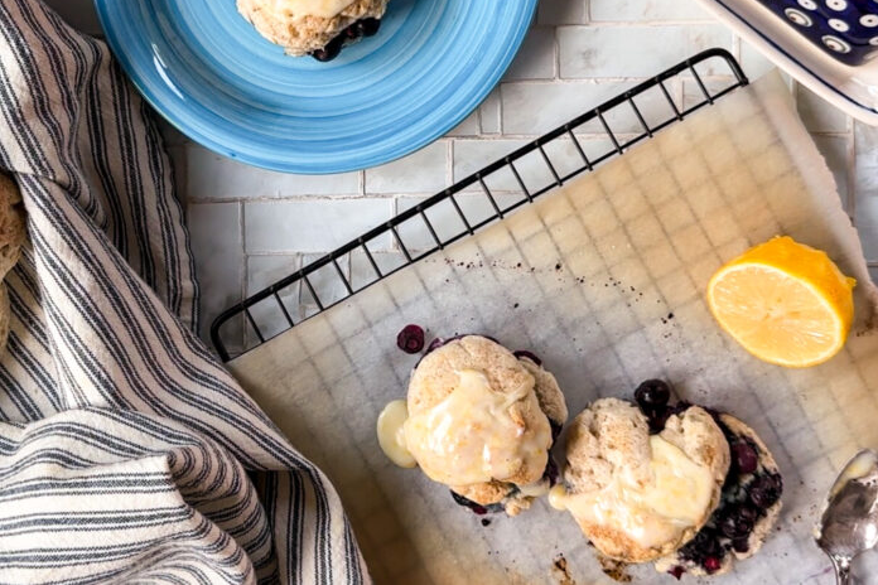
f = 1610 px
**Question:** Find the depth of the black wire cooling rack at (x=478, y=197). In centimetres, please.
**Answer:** The camera is separated from the black wire cooling rack at (x=478, y=197) by 73.3 cm.

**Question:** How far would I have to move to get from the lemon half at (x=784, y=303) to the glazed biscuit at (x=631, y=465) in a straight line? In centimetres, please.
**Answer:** distance from the lemon half at (x=784, y=303) to the glazed biscuit at (x=631, y=465) is roughly 9.4 cm

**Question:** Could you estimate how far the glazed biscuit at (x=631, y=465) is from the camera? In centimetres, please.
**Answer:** Relative to the camera, the glazed biscuit at (x=631, y=465) sits at a depth of 67.7 cm.

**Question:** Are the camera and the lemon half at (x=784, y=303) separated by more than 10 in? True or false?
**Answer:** true

